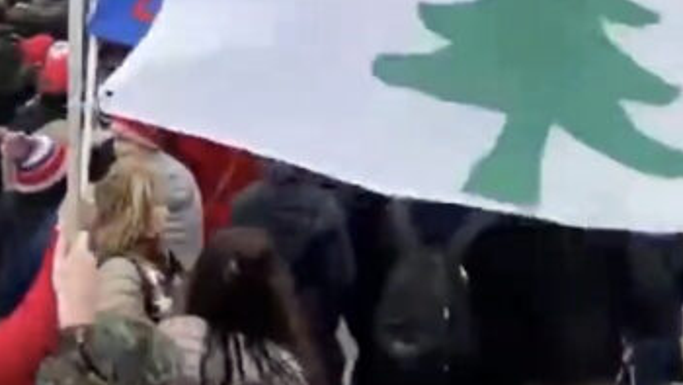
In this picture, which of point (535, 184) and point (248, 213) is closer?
point (535, 184)

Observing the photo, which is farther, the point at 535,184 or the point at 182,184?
the point at 182,184

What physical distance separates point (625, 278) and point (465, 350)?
471mm

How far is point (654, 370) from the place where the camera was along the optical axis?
25.6 ft

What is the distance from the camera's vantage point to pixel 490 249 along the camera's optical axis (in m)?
5.72

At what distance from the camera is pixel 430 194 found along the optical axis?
396 cm

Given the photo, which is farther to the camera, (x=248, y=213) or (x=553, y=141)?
(x=248, y=213)

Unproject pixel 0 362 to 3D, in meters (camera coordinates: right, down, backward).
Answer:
(-0.67, 0.34, -4.25)

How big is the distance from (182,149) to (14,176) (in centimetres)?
66

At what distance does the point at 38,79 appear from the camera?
28.3ft

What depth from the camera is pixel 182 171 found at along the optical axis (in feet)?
20.6

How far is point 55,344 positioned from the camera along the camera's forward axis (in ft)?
13.5

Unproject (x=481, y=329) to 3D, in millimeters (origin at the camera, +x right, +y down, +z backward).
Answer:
(368, 361, -5786)

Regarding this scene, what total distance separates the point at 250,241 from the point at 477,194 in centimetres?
110

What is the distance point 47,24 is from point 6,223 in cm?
321

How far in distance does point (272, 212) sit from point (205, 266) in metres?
1.44

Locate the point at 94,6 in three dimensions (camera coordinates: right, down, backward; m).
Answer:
(-0.69, -0.52, -6.00)

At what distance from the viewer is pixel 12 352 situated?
166 inches

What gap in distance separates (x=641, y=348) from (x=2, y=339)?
372cm

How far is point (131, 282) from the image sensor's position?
17.4 ft

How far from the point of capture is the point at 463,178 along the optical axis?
3.93 metres
